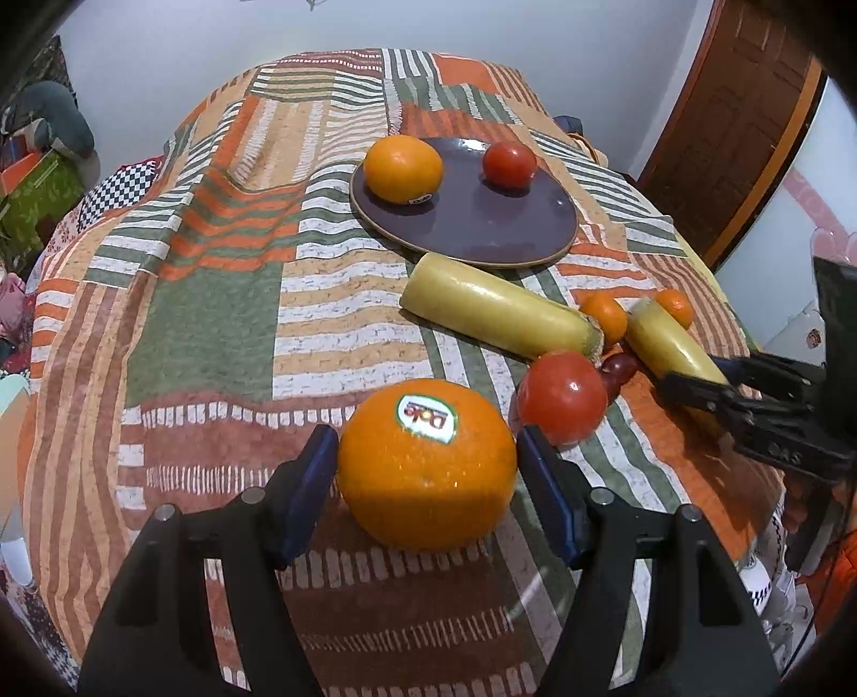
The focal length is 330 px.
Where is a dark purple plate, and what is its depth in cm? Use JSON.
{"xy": [477, 223], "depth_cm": 24.4}
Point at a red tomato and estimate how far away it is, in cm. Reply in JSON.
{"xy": [561, 393], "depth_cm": 13.1}
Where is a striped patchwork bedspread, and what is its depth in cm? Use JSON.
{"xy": [224, 316], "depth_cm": 17.1}
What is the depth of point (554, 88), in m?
1.166
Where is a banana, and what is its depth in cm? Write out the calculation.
Position in the image: (450, 294)
Edges: (492, 345), (516, 285)
Size in the image = sqrt((516 - 492)**2 + (345 - 285)**2) = 65 px
Real size ~ 3.5 cm
Distance = focal length * real size / size in the image = 330 * 3.5 / 65 = 17.8 cm
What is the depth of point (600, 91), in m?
1.187
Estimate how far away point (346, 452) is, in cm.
10.0
